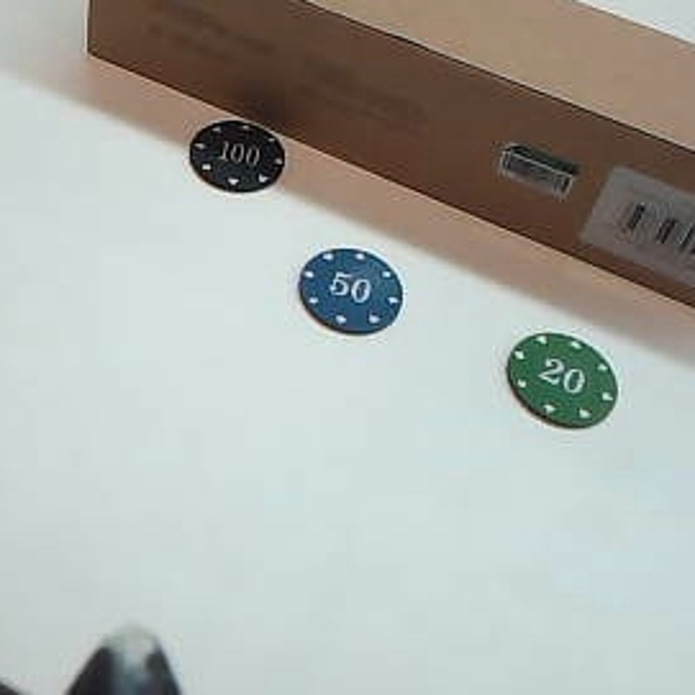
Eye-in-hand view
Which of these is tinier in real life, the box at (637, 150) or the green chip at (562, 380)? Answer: green chip
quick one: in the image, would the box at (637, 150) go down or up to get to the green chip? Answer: down
